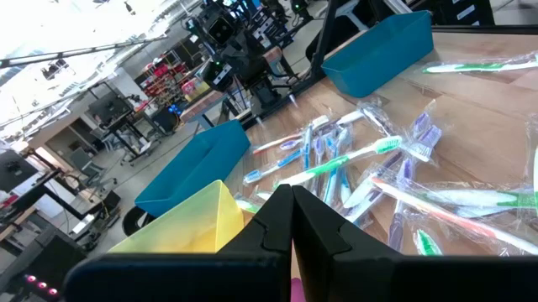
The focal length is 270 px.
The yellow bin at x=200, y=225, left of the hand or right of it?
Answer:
Left for the yellow bin at x=200, y=225.
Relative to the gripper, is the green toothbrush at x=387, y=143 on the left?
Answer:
No.
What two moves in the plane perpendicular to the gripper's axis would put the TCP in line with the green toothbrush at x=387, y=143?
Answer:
Go 13.6 centimeters right and 4.9 centimeters down.
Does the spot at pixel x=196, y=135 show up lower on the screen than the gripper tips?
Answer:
No.
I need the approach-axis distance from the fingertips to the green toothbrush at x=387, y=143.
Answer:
22.7 centimeters in the pointing direction.
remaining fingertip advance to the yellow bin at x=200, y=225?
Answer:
30.7 centimeters forward.
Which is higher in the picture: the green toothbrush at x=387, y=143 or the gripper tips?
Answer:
The green toothbrush at x=387, y=143 is higher in the picture.
